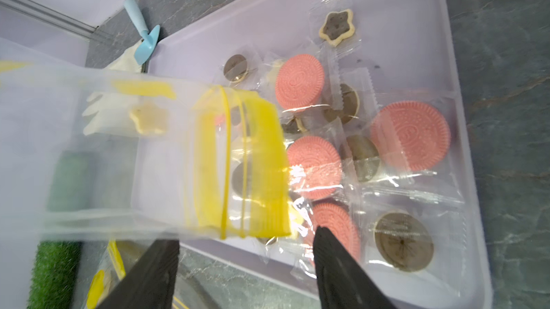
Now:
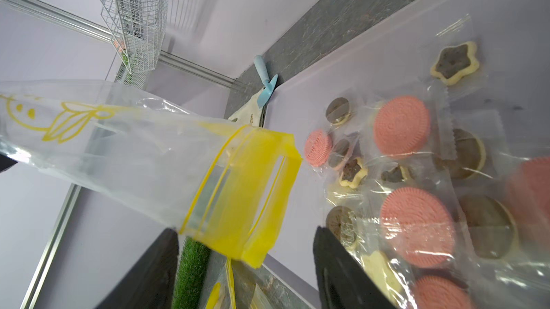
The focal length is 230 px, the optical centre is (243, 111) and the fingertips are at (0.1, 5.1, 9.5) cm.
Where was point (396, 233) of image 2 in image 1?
[300, 177]
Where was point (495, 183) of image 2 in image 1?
[366, 125]
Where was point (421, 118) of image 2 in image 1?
[318, 75]
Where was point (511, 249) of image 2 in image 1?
[377, 171]
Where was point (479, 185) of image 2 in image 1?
[355, 128]
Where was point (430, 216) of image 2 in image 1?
[325, 158]
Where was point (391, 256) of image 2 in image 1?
[295, 197]
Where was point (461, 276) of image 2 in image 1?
[344, 198]
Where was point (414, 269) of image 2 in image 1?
[312, 203]
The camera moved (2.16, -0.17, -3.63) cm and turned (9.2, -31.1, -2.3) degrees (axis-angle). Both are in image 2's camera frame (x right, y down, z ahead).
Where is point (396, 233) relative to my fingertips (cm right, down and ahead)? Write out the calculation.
In image 1: (300, 177)
Lens distortion: small
Without the rotation = (300, 177) rotated by (-9.2, 31.1, 2.3) degrees = (481, 262)
Shift in x = 481 - 396 = 85 px
Pixels from centre = 481 - 243 = 238 px
Depth = (focal length * move right - pixels from centre * move ahead) / shift = (230 * 2.16 - 238 * (-3.63)) / 85 = (496.8 - (-863.94)) / 85 = 1360.74 / 85 = 16.0 cm
Right of the camera ≈ 10.7 cm
Down from the camera ≈ 8.0 cm
Offset = (right, down, depth) - fingertips = (10.7, 8.0, 16.0) - (0.1, 5.1, 9.5) = (10.6, 2.9, 6.5) cm
Between the fingers? no
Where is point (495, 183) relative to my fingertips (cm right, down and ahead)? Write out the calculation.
In image 1: (366, 125)
Lens distortion: small
Without the rotation = (366, 125) rotated by (-9.2, 31.1, 2.3) degrees = (640, 202)
Shift in x = 640 - 495 = 145 px
Pixels from centre = 640 - 243 = 397 px
Depth = (focal length * move right - pixels from centre * move ahead) / shift = (230 * 2.16 - 397 * (-3.63)) / 145 = (496.8 - (-1441.11)) / 145 = 1937.91 / 145 = 13.4 cm
Right of the camera ≈ 14.8 cm
Down from the camera ≈ 4.0 cm
Offset = (right, down, depth) - fingertips = (14.8, 4.0, 13.4) - (0.1, 5.1, 9.5) = (14.7, -1.1, 3.9) cm
Between the fingers? no
